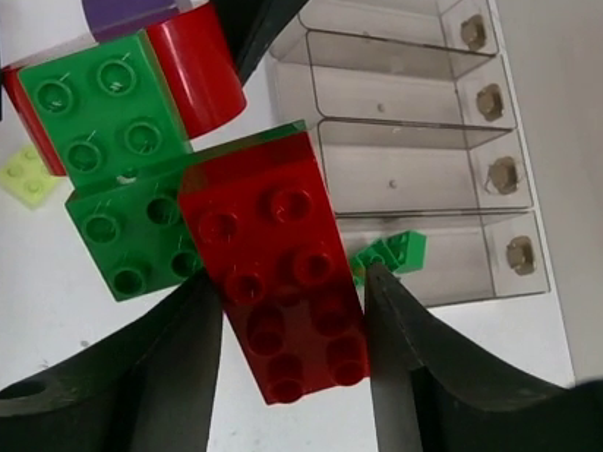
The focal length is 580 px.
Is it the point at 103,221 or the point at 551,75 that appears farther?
the point at 551,75

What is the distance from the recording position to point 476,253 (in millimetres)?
584

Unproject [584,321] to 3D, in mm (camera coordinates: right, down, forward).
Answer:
(299, 101, 605)

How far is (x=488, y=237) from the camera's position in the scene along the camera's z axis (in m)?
0.593

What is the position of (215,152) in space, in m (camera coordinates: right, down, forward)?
(-0.022, -0.019, 0.148)

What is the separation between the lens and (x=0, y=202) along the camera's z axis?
0.388m

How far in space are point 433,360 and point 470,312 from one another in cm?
50.4

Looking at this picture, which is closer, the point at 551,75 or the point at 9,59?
the point at 9,59

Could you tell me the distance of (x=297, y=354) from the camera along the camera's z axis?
0.140 metres

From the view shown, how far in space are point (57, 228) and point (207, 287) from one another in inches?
12.16

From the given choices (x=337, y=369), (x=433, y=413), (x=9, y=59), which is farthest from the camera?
(x=9, y=59)

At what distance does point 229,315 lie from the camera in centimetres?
13.7

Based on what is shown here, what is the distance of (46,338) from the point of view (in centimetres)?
38.5

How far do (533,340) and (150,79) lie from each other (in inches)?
21.91

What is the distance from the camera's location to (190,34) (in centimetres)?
14.9

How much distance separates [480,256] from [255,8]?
47.5 centimetres

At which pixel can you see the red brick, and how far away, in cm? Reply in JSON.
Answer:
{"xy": [283, 261], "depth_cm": 13.4}

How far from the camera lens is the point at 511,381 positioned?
0.250 ft
